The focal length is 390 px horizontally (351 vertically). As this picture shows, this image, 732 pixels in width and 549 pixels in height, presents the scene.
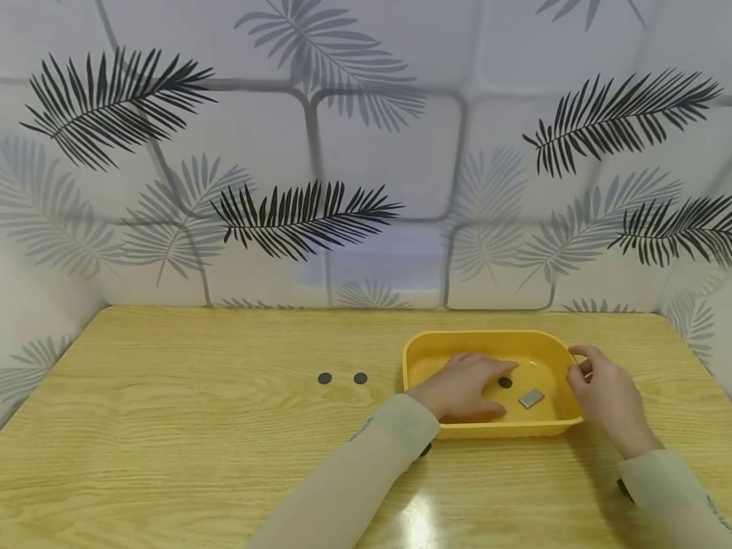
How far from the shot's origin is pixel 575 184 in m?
0.532

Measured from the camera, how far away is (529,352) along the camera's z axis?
0.576 meters

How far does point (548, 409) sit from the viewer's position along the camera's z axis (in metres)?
0.530

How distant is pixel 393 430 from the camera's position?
0.407 m

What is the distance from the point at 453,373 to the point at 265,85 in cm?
44.4

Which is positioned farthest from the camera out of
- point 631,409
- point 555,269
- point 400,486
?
point 555,269

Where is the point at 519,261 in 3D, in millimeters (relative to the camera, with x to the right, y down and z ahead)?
(255, -24, 626)

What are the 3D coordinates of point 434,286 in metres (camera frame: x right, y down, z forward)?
(0.116, 0.022, 0.653)

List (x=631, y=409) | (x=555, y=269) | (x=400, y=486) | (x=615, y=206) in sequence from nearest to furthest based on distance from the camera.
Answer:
(x=631, y=409) < (x=400, y=486) < (x=615, y=206) < (x=555, y=269)

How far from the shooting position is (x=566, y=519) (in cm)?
42.7

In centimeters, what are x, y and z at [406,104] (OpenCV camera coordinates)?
(5.1, -23.0, 47.9)

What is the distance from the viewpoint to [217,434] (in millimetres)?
534

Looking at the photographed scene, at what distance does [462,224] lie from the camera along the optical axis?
23.24 inches

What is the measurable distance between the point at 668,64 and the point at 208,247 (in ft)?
2.204

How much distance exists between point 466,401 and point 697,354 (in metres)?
0.441

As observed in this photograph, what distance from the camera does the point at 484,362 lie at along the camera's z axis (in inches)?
19.90

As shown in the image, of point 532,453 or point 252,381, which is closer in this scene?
point 532,453

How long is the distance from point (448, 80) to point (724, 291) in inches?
21.35

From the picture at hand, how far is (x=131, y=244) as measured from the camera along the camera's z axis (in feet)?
2.091

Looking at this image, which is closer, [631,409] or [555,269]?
[631,409]

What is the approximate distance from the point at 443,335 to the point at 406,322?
0.117 metres

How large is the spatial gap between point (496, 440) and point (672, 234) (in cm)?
44.4

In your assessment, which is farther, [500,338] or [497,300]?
[497,300]
